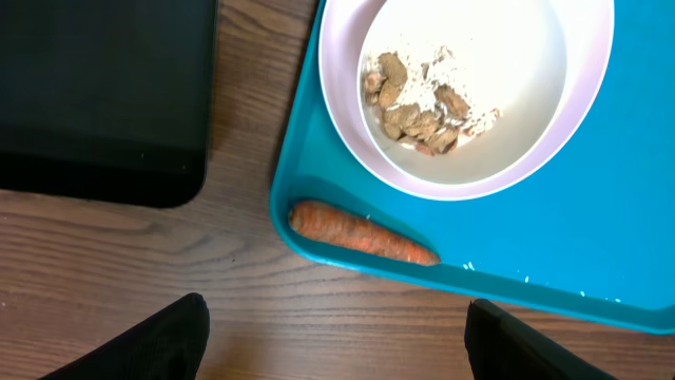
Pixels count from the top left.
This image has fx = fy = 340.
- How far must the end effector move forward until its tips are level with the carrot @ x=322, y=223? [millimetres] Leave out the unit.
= 127
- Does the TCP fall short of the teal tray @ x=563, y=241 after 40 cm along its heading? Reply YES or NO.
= NO.
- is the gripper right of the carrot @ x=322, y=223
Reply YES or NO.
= YES.
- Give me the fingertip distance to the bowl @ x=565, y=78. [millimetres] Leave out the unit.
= 189
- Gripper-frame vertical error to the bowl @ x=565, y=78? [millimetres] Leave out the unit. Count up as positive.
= 45
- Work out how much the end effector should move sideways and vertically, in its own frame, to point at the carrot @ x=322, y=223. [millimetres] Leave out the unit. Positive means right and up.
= [-11, -49]
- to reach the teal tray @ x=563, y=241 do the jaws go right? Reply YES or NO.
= YES.
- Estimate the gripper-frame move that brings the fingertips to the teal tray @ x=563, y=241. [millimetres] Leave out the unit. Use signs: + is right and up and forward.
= [191, -93, 170]
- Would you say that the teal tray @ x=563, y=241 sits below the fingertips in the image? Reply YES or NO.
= NO.
